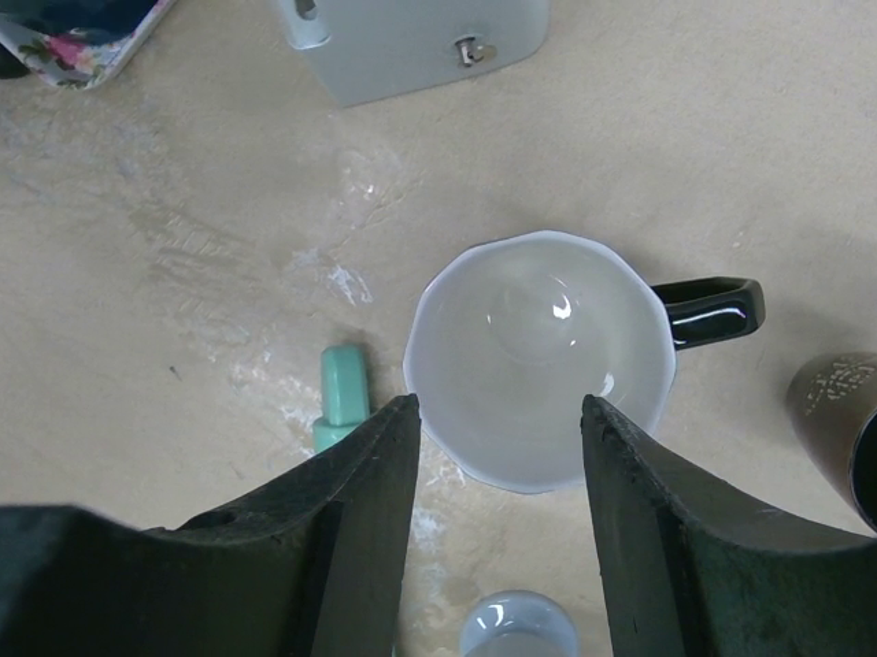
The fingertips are 151mm off the table.
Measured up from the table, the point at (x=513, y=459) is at 106mm.
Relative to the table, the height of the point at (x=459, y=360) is 98mm.
